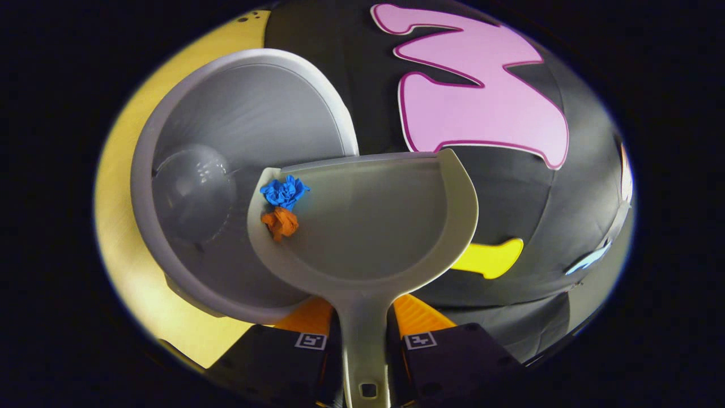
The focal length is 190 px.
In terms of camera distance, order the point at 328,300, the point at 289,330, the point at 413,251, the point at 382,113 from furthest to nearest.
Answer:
the point at 382,113 > the point at 413,251 > the point at 328,300 > the point at 289,330

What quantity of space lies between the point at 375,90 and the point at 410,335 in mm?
277

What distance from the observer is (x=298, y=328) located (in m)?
0.076

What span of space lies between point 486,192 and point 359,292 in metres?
0.235

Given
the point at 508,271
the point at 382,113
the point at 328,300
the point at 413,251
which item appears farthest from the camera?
the point at 508,271

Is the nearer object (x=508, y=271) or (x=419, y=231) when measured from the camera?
(x=419, y=231)

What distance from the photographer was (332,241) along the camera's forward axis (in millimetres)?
161

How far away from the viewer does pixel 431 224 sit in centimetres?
15.5

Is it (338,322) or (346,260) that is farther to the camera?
(346,260)

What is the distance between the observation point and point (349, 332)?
0.269ft

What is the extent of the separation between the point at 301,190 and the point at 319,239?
60 mm

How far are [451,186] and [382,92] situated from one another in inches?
6.37

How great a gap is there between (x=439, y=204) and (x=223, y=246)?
0.267 meters

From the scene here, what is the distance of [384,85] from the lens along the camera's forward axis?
0.597 ft

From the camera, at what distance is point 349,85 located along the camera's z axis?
0.651ft

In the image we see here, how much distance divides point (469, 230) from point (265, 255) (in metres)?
0.164

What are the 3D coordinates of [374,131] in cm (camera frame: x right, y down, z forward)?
(1.5, -12.4, 23.4)

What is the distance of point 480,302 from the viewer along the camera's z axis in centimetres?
39.6

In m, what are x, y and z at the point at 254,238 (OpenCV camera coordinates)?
(-0.094, 0.029, 0.134)

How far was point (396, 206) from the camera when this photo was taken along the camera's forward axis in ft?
0.542

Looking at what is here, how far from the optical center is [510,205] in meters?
0.218

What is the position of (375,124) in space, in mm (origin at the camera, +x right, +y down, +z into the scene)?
(17, -131, 226)

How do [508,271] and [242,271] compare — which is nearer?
[242,271]
